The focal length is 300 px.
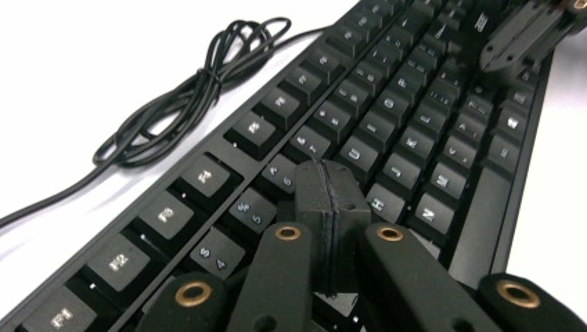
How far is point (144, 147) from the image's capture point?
12.8 cm

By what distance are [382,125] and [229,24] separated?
0.122 m

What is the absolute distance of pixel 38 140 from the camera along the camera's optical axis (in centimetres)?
13.2

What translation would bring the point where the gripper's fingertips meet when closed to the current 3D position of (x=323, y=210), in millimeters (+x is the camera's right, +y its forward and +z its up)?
(-2, -39, -4)

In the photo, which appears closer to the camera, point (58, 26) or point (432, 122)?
point (432, 122)

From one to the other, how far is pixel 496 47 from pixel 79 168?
212 millimetres

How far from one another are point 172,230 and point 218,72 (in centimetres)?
9.1

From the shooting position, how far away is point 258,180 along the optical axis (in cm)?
11.6

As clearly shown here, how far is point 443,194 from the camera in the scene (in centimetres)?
12.6

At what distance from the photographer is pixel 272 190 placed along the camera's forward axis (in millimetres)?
115

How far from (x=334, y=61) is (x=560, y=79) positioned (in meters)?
0.174

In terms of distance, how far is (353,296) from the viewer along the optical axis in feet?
0.313

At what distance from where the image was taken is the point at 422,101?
0.153 m

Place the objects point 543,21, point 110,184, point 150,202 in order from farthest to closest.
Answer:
point 543,21, point 110,184, point 150,202

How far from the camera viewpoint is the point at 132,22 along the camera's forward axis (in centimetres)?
18.1

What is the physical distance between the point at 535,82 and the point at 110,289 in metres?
0.236

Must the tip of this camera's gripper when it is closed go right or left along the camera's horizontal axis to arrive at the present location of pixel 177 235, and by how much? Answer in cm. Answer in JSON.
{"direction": "left", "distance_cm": 4.8}

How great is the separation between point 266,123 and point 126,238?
0.067 metres

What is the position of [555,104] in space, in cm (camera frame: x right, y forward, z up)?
(17.1, 19.5, 4.0)

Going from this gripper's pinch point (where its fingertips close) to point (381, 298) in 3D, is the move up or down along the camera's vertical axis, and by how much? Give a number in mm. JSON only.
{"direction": "down", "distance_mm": 19}

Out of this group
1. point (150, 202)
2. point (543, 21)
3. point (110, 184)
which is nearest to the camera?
point (150, 202)

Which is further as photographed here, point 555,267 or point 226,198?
point 555,267

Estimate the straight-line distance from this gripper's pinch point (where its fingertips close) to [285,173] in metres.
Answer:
0.014

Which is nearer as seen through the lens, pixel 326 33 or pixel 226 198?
pixel 226 198

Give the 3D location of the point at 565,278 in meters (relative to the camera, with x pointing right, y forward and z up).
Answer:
(0.121, 0.133, -0.050)

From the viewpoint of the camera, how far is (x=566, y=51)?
0.230 meters

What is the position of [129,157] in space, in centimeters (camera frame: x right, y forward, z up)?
(-7.0, 12.7, 0.4)
